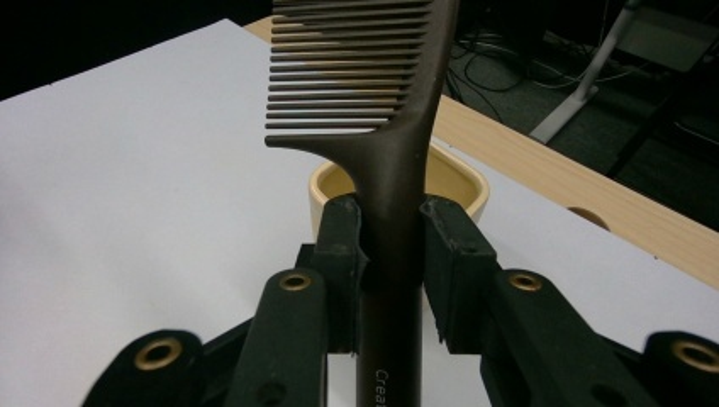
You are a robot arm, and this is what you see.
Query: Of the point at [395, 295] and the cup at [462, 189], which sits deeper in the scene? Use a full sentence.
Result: Ranking the point at [395, 295] and the cup at [462, 189] by depth, the farther comes out as the cup at [462, 189].
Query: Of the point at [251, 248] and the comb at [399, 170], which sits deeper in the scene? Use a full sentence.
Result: Ranking the point at [251, 248] and the comb at [399, 170] by depth, the farther comes out as the point at [251, 248].
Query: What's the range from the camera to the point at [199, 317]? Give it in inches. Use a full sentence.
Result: In this image, the depth of the point at [199, 317] is roughly 10.4 in.
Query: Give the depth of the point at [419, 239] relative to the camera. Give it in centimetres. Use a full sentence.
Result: The range from the camera to the point at [419, 239] is 8.4 cm.
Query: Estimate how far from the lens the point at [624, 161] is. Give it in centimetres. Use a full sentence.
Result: The depth of the point at [624, 161] is 99.0 cm.
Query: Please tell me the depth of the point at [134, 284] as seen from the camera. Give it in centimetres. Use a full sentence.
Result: Relative to the camera, the point at [134, 284] sits at a depth of 27.9 cm.
